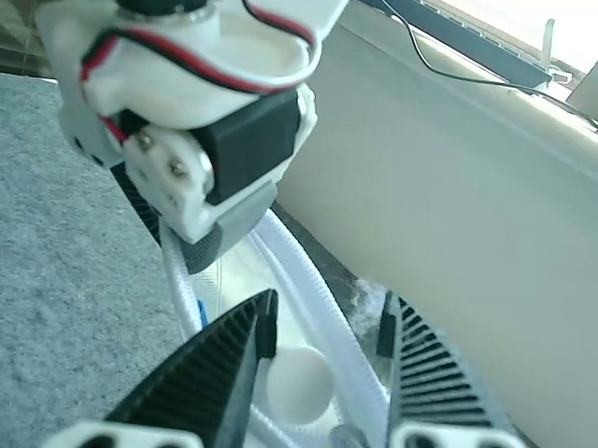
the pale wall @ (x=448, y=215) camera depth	44.2 cm
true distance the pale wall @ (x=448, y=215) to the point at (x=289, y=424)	36.2 cm
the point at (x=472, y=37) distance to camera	38.1 cm
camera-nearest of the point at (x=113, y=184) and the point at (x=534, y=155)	the point at (x=534, y=155)
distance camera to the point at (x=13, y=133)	43.5 cm
